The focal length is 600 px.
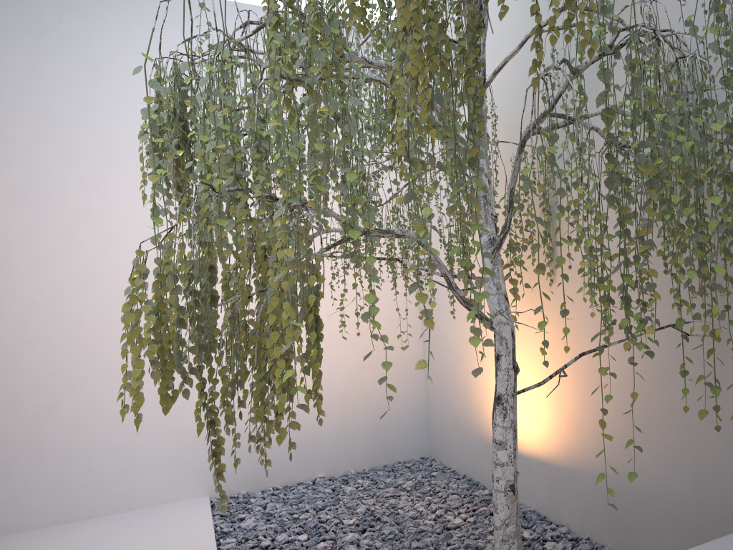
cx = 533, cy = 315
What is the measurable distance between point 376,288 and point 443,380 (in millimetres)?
855

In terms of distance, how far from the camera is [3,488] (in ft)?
11.0

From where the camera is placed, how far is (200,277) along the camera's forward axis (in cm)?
132

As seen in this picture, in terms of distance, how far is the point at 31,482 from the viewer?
3403 millimetres

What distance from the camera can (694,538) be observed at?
218 centimetres

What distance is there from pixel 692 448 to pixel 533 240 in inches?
49.2

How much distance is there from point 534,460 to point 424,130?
224cm

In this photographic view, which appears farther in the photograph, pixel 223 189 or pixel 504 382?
pixel 504 382

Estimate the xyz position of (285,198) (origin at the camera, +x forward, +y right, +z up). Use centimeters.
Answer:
(153, -64, 30)

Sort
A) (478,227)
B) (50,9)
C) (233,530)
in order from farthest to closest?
1. (50,9)
2. (233,530)
3. (478,227)

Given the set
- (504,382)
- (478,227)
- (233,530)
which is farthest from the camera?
(233,530)

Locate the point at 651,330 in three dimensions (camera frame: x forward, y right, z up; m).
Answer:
(1.30, 0.25, -0.03)

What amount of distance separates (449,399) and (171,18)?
302cm

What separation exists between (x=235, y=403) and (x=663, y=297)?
302 centimetres

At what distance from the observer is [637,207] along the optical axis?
2355 mm

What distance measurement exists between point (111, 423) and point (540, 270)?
347 centimetres

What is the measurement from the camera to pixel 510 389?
2245mm

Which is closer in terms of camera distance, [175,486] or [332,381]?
[175,486]

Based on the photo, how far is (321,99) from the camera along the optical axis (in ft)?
4.37

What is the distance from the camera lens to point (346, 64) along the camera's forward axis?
2219mm

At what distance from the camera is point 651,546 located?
2394mm

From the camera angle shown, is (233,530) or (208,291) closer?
(208,291)

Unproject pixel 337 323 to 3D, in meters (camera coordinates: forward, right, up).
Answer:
(4.26, -1.40, -0.05)
